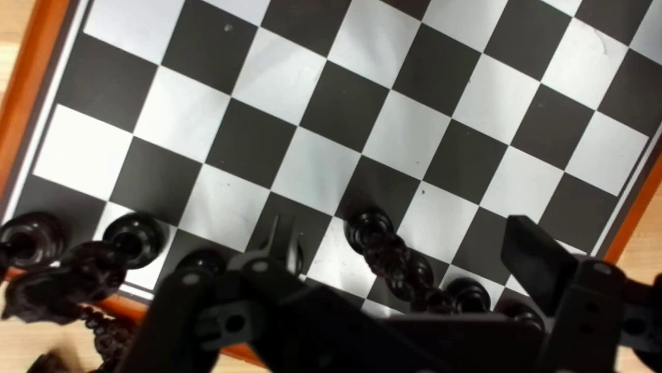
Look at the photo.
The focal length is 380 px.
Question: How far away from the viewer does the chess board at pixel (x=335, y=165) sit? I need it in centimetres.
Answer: 21.8

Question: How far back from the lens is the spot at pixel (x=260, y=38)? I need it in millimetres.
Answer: 202

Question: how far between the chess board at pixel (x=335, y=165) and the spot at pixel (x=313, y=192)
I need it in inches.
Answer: 0.8

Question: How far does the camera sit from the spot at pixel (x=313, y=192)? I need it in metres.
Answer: 0.219

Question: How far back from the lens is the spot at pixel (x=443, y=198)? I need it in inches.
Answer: 9.0

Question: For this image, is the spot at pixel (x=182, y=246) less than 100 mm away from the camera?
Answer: no

